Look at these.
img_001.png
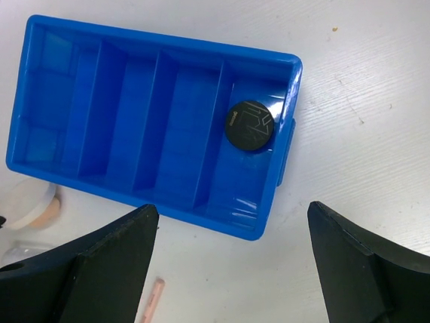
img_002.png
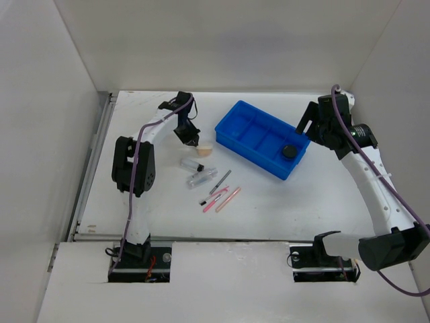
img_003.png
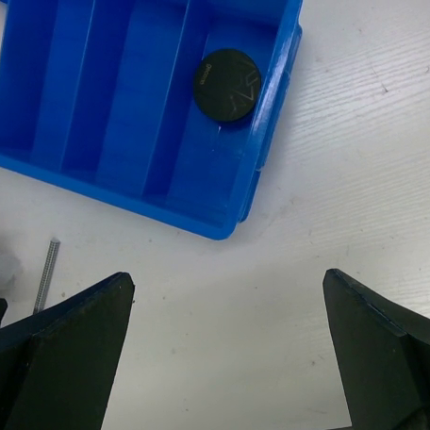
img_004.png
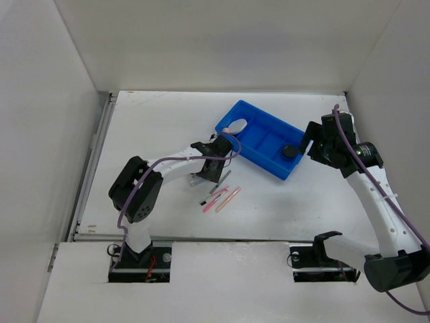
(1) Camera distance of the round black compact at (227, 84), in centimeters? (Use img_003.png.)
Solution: Close to 32.6cm.
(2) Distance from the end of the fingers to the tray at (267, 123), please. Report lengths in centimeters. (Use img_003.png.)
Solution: About 15.9cm straight-line.
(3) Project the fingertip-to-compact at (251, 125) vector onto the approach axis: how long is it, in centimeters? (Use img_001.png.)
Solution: 19.6cm more.
